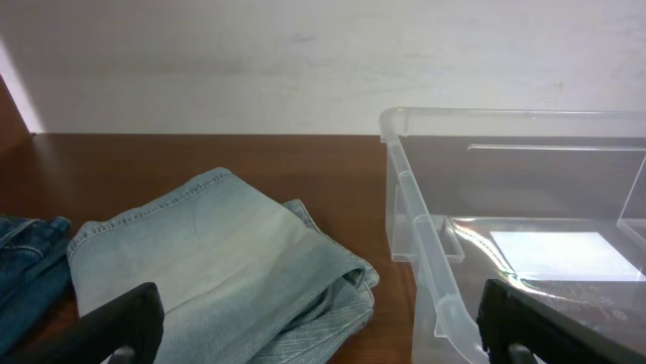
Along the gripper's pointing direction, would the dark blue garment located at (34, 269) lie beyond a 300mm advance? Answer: No
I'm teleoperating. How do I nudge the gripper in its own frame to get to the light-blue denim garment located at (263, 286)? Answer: Left by 49mm, down by 120mm and forward by 130mm
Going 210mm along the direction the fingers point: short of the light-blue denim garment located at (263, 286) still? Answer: No
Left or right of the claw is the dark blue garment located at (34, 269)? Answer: left
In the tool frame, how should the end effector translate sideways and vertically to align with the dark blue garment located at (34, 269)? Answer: Left by 248mm and down by 117mm
